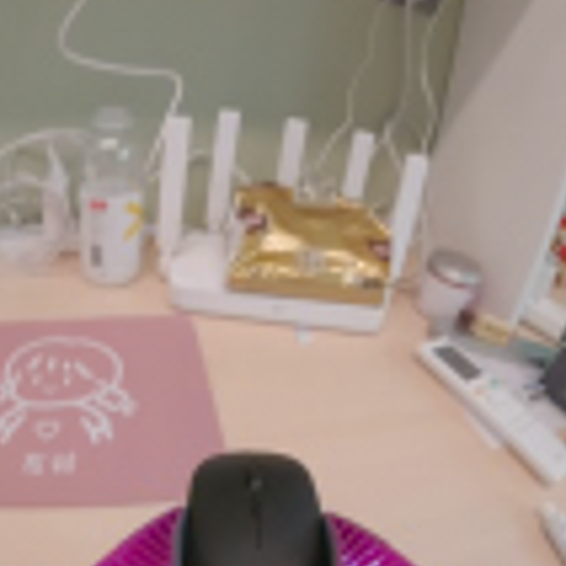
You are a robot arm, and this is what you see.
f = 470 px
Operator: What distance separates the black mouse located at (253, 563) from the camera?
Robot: About 11cm
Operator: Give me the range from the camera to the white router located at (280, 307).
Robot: About 45cm
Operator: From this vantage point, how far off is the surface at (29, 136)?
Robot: About 49cm
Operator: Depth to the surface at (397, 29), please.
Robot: About 54cm
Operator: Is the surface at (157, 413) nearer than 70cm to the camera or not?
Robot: Yes
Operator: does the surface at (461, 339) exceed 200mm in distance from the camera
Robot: Yes
